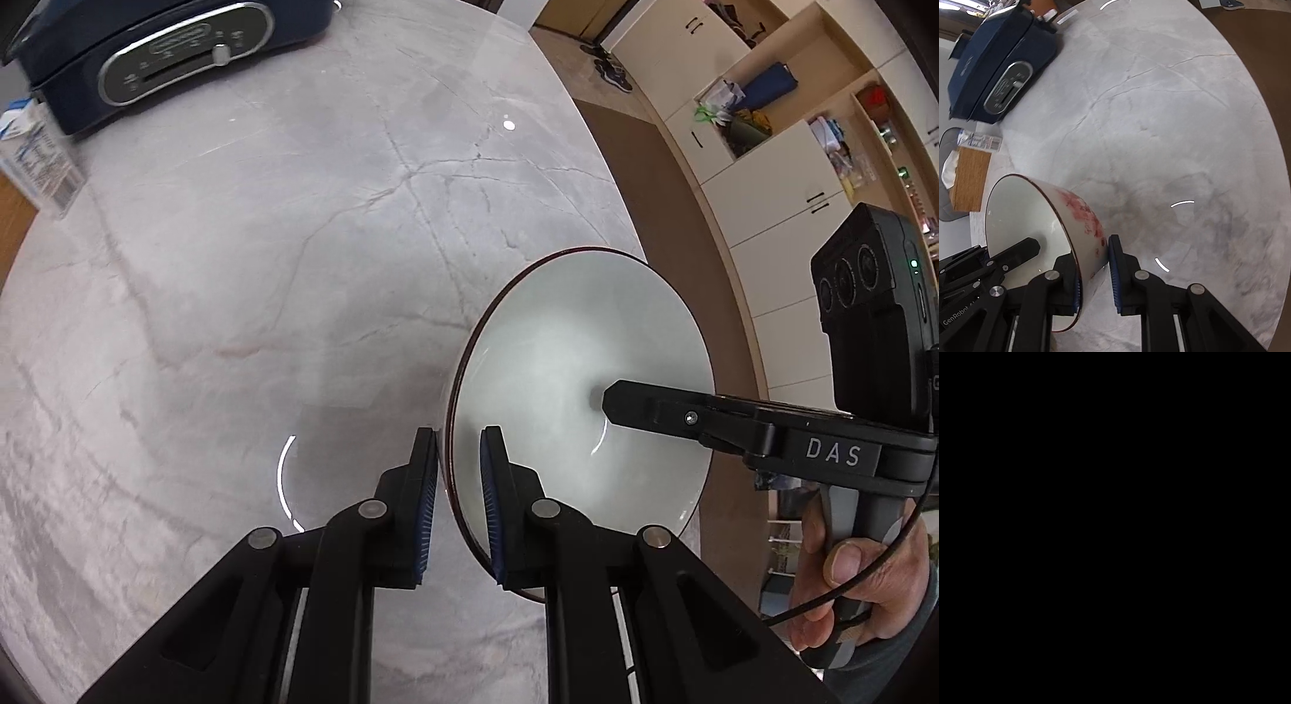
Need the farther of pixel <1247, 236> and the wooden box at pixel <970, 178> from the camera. the wooden box at pixel <970, 178>
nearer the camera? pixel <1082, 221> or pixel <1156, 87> pixel <1082, 221>
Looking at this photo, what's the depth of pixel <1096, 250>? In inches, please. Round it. 4 inches
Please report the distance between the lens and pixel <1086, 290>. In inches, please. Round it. 3 inches
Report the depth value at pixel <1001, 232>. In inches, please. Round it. 6 inches
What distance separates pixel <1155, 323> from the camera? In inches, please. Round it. 2 inches
